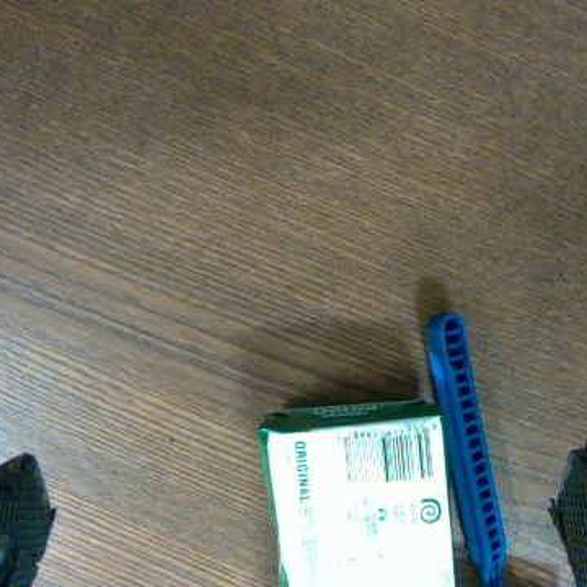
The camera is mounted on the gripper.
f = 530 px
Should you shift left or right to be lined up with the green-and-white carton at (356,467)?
right
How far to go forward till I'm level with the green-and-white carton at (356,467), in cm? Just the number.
4.6
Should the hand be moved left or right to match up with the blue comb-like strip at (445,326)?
right
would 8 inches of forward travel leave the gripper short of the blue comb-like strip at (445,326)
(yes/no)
No
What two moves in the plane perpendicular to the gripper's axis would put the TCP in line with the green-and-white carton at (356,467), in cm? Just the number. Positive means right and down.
(1.5, 4.1)
